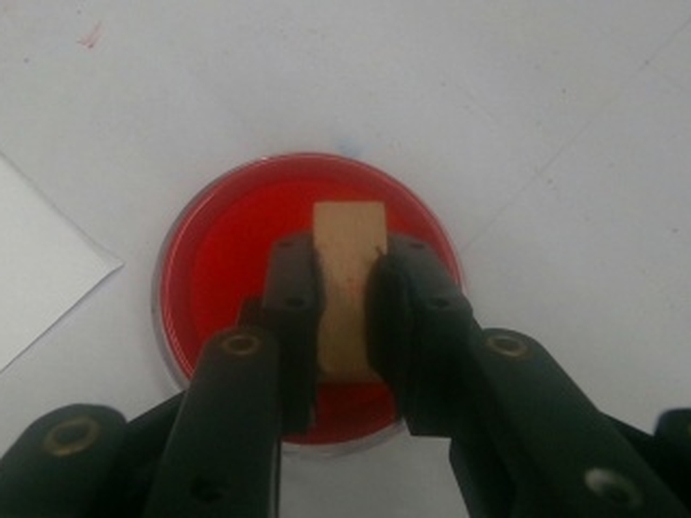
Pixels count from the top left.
**Question:** How far from the camera would you say the spot at pixel (199, 182) is? Tell me briefly.
**Answer:** The depth is 13.9 centimeters.

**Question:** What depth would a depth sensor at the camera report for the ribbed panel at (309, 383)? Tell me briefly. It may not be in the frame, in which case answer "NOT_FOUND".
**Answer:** NOT_FOUND

**Question:** Where in the image do you see a small tan block, and how far from the camera (in centimetres)? It may not be in the frame, in which case answer "NOT_FOUND".
**Answer:** (348, 283), 9.3 centimeters

**Question:** Can the camera see the red dish right now? True or false?
**Answer:** true

